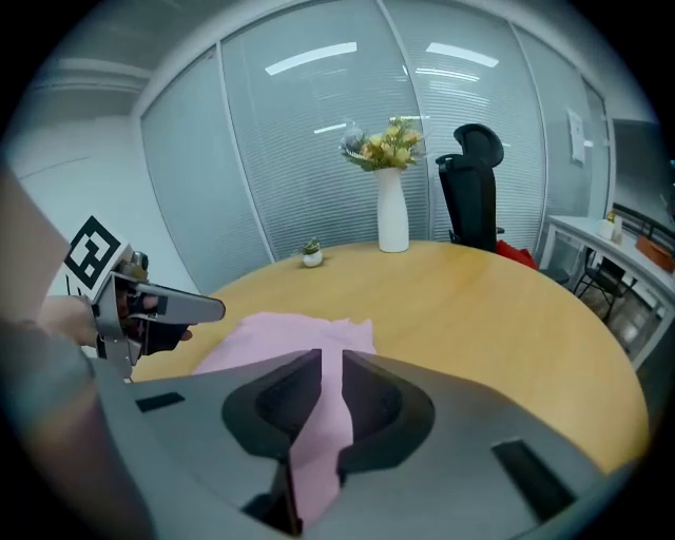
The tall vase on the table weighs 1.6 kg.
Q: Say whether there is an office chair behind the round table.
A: Yes, there is an office chair behind the table.
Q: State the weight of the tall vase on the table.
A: 1.6 kg
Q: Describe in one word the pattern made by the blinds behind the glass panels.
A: Striped
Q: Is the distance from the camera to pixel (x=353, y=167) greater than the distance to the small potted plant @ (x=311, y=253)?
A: Yes.
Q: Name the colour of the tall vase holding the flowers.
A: White
